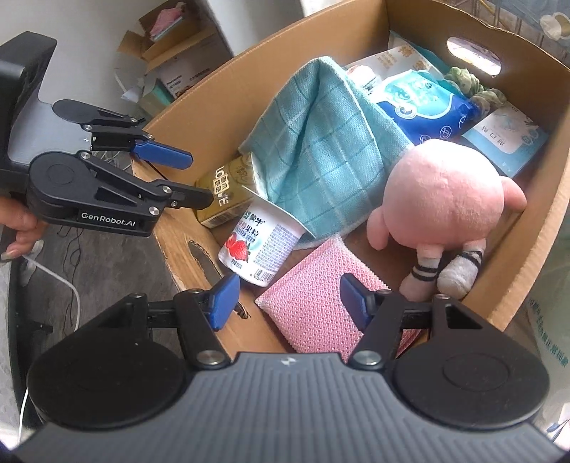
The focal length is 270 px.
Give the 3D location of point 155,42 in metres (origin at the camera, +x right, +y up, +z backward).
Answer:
(-0.465, 0.623, -0.662)

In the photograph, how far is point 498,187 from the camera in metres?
0.142

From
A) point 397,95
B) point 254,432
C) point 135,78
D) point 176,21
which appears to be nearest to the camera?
point 254,432

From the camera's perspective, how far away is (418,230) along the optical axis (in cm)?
17.3

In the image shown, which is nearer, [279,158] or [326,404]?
[326,404]

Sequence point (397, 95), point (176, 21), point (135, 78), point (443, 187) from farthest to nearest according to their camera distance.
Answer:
point (135, 78) > point (176, 21) > point (397, 95) > point (443, 187)

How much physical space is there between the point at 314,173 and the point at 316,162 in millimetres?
10

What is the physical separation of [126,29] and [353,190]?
1.215 metres

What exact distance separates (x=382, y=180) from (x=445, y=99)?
126 mm

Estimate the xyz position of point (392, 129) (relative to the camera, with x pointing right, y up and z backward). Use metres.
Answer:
(0.092, 0.086, -0.218)

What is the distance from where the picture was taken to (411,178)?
17.5 cm

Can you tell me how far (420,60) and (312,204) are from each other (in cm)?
25.7

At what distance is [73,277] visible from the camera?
933mm

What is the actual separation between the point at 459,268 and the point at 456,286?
0.013m

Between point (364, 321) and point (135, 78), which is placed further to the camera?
point (135, 78)

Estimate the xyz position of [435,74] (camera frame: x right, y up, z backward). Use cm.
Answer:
(18.6, 19.1, -26.2)

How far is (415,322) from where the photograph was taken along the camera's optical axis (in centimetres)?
8.3

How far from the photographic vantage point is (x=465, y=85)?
0.792 ft

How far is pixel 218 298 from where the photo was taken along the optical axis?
103mm

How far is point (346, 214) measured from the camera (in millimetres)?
237

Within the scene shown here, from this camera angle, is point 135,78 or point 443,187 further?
point 135,78

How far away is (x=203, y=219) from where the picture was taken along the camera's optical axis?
284mm

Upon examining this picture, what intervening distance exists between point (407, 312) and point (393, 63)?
336mm
